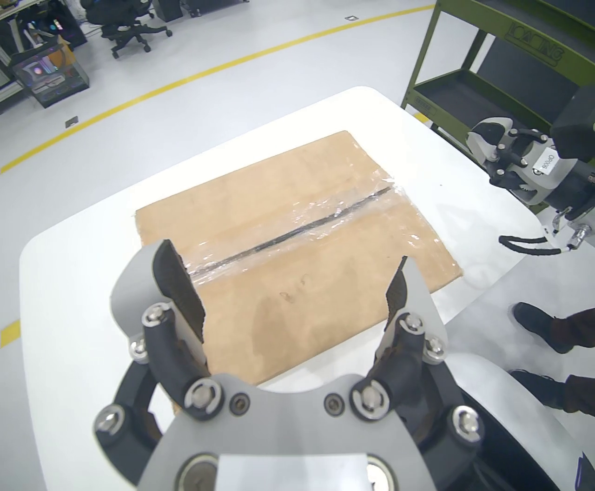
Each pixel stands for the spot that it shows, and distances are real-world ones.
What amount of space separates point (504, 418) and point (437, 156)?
0.666 m

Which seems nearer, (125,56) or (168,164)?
(168,164)

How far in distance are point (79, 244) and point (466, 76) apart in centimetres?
152.7

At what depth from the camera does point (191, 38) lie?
2.089m

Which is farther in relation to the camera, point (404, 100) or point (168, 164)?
point (168, 164)

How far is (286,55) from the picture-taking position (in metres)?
1.863

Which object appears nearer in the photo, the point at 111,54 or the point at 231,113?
the point at 231,113

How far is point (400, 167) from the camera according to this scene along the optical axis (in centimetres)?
49.3

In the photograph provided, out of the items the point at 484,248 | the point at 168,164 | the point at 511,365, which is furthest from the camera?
the point at 168,164

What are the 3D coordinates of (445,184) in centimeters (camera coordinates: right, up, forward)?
(33.9, 13.5, 46.7)

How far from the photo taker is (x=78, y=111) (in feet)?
5.526

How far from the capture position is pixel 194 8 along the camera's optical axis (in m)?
2.183

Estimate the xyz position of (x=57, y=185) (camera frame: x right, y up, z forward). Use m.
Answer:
(-1.506, 0.403, 1.347)

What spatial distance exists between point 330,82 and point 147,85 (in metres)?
1.525

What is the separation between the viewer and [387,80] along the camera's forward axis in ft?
5.466

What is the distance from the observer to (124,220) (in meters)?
0.471

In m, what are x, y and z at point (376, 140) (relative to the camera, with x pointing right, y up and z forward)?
(0.214, 0.259, 0.531)

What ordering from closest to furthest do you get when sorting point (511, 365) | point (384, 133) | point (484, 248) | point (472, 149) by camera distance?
1. point (472, 149)
2. point (484, 248)
3. point (384, 133)
4. point (511, 365)

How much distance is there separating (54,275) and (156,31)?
293.2 cm

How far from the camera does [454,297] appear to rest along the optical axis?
0.368m

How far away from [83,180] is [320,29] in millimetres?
2432

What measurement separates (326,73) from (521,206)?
1.853 meters

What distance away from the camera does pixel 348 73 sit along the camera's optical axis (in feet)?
5.632
